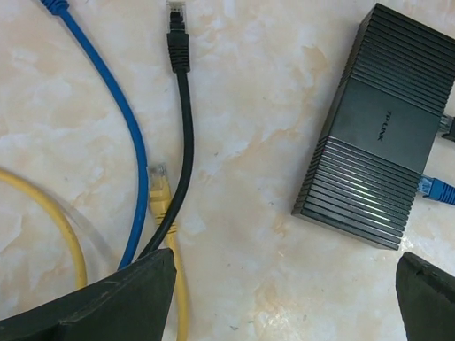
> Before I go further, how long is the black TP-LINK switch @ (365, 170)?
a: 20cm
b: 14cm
b
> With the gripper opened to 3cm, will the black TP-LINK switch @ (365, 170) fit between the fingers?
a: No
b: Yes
a
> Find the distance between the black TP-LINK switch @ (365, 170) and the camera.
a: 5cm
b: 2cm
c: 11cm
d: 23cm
d
